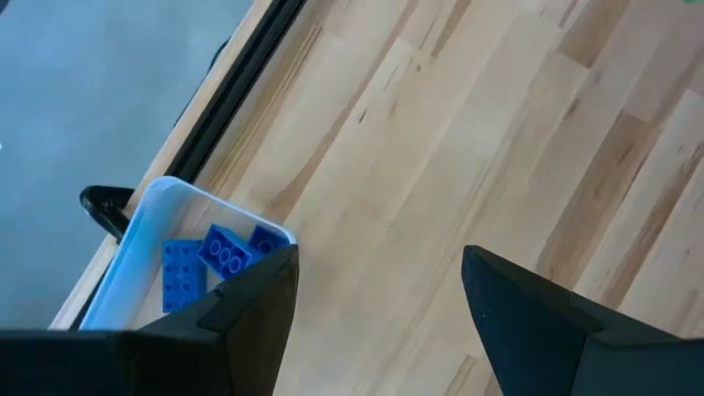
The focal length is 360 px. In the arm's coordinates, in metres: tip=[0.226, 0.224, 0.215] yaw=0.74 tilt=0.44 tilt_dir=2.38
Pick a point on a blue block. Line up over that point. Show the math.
Blue block: at (182, 267)
Spot straight below the gripper: (374, 243)
Error right in the image ≈ -0.172 m
Error up in the image ≈ -0.021 m
Image right, in the arm's axes = (cos(yaw), sin(yaw)) = (cos(0.74), sin(0.74)) = (0.738, 0.674)
Image up, in the arm's axes = (-sin(yaw), cos(yaw)) = (-0.674, 0.738)
Move = error right × image right + error up × image up = -0.172 × (0.738, 0.674) + (-0.021) × (-0.674, 0.738) = (-0.113, -0.131) m
Goal = tip + move = (0.226, 0.224) + (-0.113, -0.131) = (0.113, 0.093) m
Distance to move = √((-0.113)² + (-0.131)²) = 0.173 m
Lined up to begin with (within 0.02 m)? 0.173 ≥ 0.02, so no
